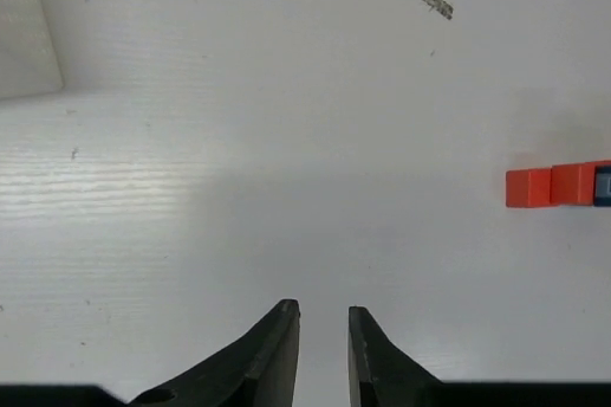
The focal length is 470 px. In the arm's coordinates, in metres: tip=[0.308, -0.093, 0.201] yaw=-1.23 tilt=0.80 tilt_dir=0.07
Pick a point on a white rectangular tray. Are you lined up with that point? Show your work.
White rectangular tray: at (8, 45)
Where the gripper would land if lowered vertically: (260, 251)
Error right in the image ~ -0.123 m
Error up in the image ~ 0.107 m
Image right, in the arm's axes = (cos(yaw), sin(yaw)) = (cos(-1.23), sin(-1.23)) = (0.334, -0.942)
Image up, in the arm's axes = (-sin(yaw), cos(yaw)) = (0.942, 0.334)
Move = error right * image right + error up * image up = -0.123 * (0.334, -0.942) + 0.107 * (0.942, 0.334) = (0.060, 0.152) m
Goal = tip + move = (0.308, -0.093) + (0.060, 0.152) = (0.368, 0.059) m
Length of the move = sqrt(0.060**2 + 0.152**2) = 0.163 m
Lined up (within 0.02 m)? 0.163 >= 0.02, so no
